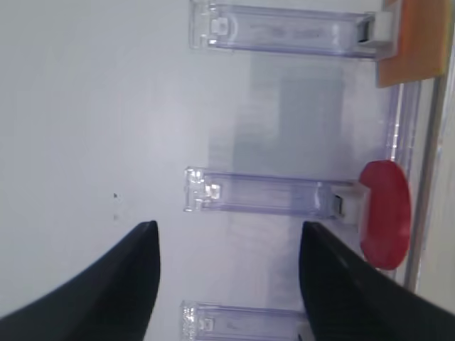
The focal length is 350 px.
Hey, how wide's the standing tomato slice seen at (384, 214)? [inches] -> 1.3 in or so.
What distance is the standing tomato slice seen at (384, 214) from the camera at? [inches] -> It's about 9.5 in away.
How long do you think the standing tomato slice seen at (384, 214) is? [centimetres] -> I'd say 7.7 cm.
